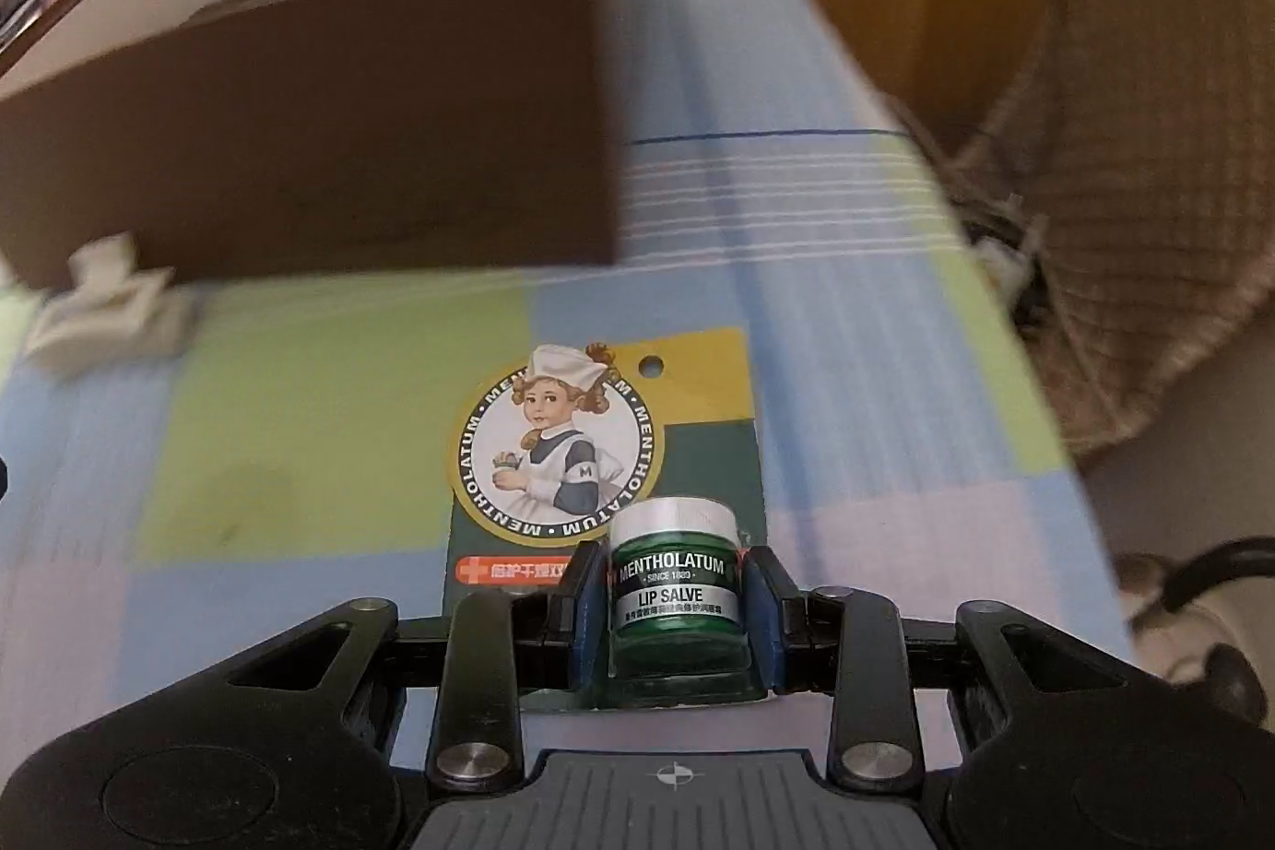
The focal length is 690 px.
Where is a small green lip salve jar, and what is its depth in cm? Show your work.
Location: (673, 547)
Endpoints: (674, 497), (680, 673)
Size in the image = √((680 - 674)² + (673 - 497)²) = 176 px
Physical size ≈ 3.6 cm
Distance = focal length × physical size / size in the image = 690 × 3.6 / 176 = 14.1 cm
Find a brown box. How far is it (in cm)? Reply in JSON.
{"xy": [422, 97], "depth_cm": 18.3}
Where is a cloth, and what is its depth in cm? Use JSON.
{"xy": [192, 505], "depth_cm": 19.7}
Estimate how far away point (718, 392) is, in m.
0.187
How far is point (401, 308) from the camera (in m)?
0.242
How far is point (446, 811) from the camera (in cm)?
4.9
